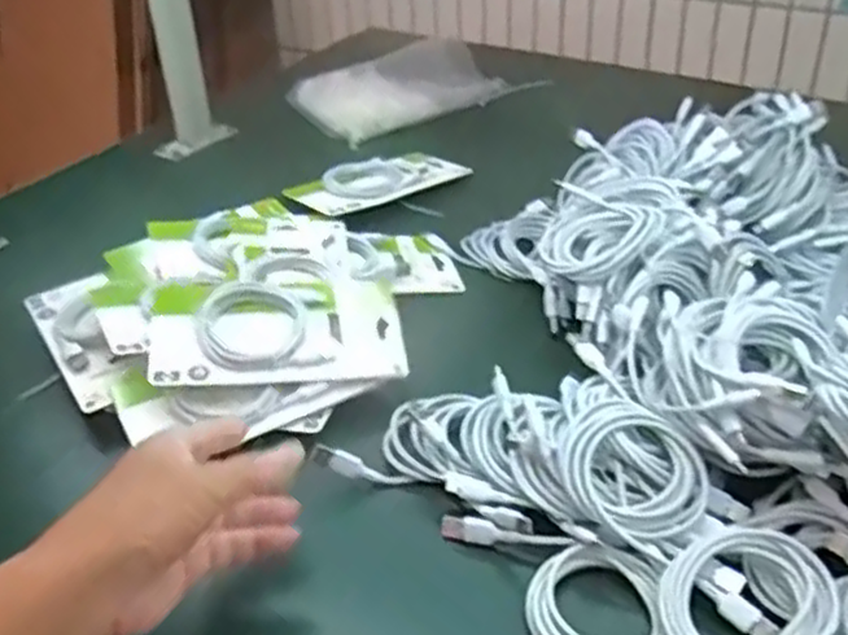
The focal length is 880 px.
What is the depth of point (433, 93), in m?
1.015
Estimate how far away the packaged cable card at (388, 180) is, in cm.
92.0
